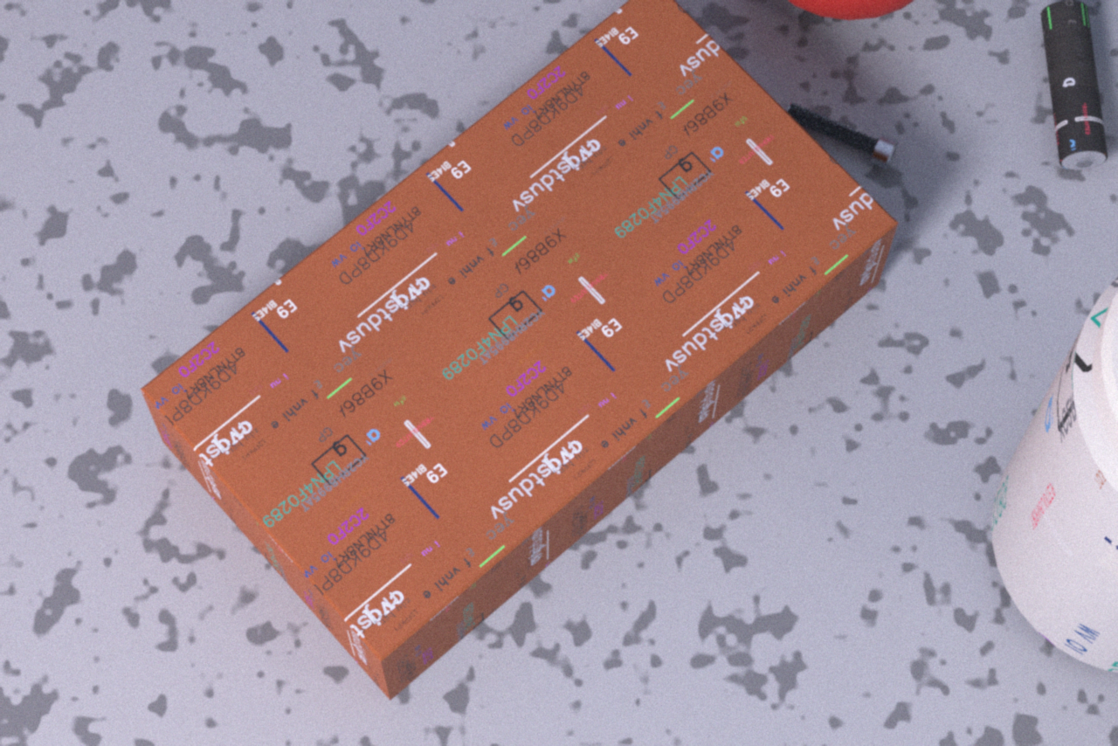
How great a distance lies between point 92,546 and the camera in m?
0.753

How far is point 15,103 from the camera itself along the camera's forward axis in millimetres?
800

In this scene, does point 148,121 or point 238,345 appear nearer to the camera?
point 238,345

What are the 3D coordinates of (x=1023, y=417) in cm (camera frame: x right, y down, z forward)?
(13.4, 1.3, 76.8)

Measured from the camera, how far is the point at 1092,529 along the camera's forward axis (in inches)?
25.82

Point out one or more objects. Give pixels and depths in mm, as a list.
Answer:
- battery (1073, 85): 788 mm

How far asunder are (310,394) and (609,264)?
0.294ft

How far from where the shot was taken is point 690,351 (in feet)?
2.374

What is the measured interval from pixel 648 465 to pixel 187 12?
0.205 meters

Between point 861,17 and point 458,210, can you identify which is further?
point 861,17

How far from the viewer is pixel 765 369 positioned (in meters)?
0.760

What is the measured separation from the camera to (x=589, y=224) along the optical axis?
2.415ft

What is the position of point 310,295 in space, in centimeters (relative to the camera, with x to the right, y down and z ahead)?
(-6.8, -2.1, 72.8)

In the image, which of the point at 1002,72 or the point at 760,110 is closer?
the point at 760,110

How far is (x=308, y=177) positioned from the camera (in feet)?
2.599

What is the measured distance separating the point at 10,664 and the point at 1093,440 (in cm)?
30.8

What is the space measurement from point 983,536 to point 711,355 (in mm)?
100

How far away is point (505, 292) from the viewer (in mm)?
729
